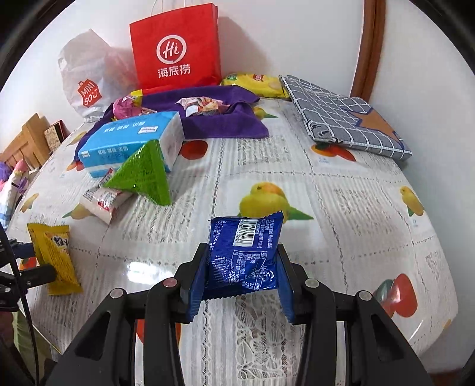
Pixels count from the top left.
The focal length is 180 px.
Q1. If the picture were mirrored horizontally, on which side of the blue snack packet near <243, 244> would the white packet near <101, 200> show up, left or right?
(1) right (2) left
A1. 1

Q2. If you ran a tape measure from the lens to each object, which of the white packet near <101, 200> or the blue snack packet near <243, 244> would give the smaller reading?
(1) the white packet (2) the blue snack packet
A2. 2

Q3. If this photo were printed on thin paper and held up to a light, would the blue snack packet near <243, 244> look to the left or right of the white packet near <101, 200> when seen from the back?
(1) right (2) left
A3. 2

